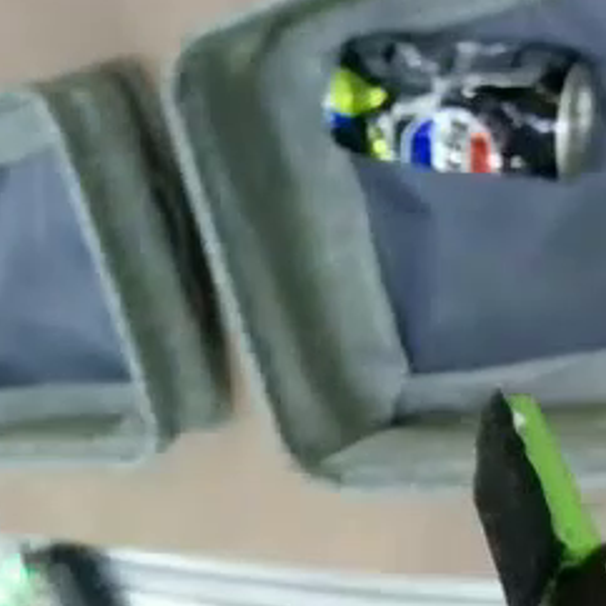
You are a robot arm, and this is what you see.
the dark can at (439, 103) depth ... 37.4 centimeters
